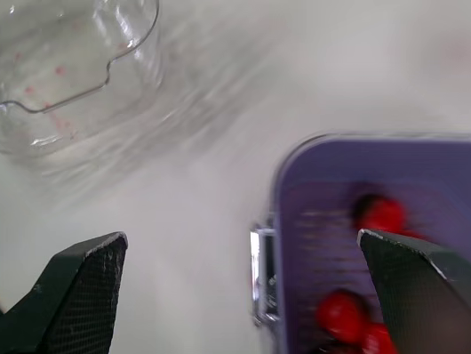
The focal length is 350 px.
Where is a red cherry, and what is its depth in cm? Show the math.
Position in the image: (341, 315)
Endpoints: (335, 337), (350, 292)
Span in the image = sqrt((350 - 335)^2 + (337 - 292)^2) = 47 px
Actual span: about 2.8 cm
Depth = focal length * actual span / span in the image = 350 * 2.8 / 47 = 20.9 cm
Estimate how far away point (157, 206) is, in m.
0.25
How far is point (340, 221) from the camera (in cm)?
22.2
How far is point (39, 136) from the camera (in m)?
0.26
